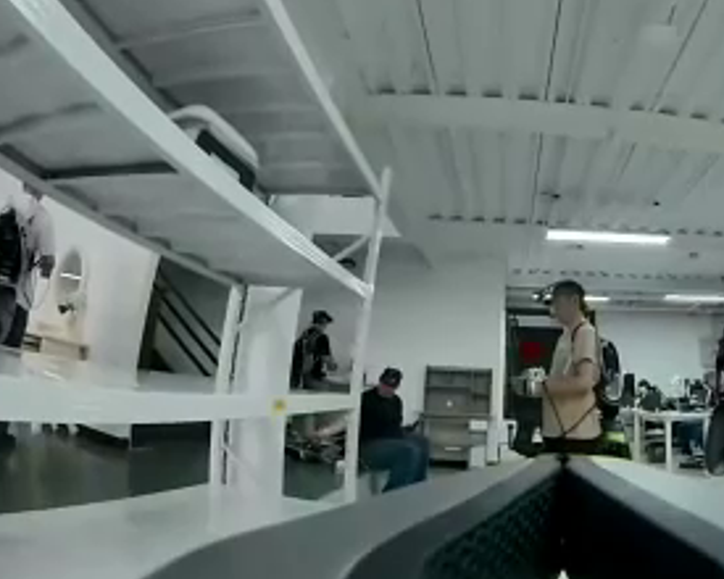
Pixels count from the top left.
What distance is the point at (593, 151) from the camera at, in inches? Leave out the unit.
95.3
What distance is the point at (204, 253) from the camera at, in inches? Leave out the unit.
55.5
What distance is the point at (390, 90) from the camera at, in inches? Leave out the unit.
97.6
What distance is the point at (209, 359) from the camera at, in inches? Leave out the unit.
192.7
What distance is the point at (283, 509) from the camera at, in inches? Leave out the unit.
56.6
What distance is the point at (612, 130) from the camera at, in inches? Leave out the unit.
78.4
